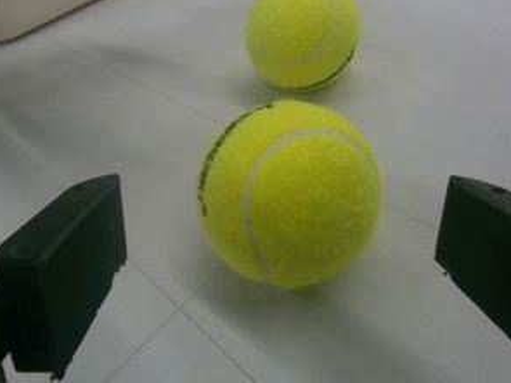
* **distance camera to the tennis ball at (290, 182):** 109 millimetres
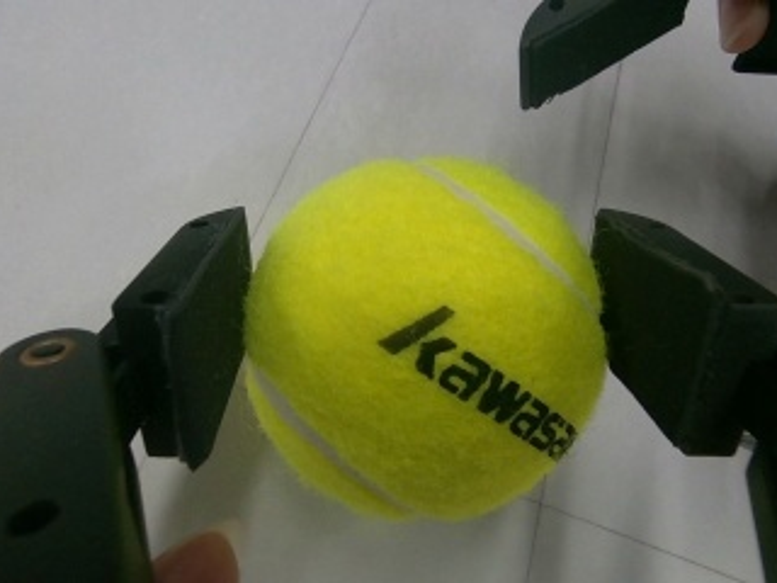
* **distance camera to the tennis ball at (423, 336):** 72 millimetres
